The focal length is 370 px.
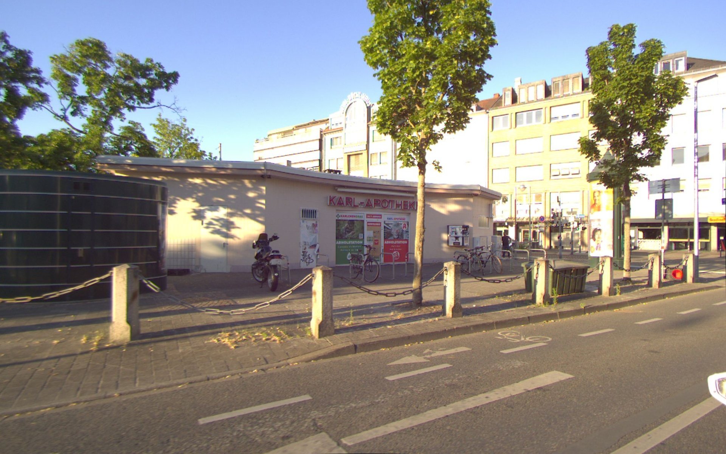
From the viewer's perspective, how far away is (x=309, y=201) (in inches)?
631

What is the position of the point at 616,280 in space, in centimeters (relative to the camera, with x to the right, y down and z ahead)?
(793, 155, 1177)

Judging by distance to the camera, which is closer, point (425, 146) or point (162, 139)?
point (425, 146)

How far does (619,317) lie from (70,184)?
1172 cm

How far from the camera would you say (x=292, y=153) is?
6495 cm

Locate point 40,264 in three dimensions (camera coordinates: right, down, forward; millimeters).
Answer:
(-6765, 689, 7748)

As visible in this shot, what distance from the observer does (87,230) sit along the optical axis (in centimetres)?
809

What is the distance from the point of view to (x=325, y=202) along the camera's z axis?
54.6 ft

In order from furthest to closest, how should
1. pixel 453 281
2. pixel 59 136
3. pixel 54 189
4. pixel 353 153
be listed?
pixel 353 153 → pixel 59 136 → pixel 54 189 → pixel 453 281

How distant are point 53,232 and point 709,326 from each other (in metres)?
12.8

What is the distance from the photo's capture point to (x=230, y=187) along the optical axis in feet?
46.2

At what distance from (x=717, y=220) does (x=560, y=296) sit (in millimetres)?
44216

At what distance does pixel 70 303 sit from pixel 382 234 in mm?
12984

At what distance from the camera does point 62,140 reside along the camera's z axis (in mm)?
19261

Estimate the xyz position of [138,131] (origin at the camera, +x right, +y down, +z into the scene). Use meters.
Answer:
(-12.41, -5.15, 20.34)

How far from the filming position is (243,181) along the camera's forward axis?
14133 millimetres

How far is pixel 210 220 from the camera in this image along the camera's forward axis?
1393cm

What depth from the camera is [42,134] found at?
18963mm

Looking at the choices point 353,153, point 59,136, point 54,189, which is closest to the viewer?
point 54,189

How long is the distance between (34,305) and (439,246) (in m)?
16.2

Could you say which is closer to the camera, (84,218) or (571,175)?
(84,218)

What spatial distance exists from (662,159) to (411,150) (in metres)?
40.8

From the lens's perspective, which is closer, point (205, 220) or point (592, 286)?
point (592, 286)
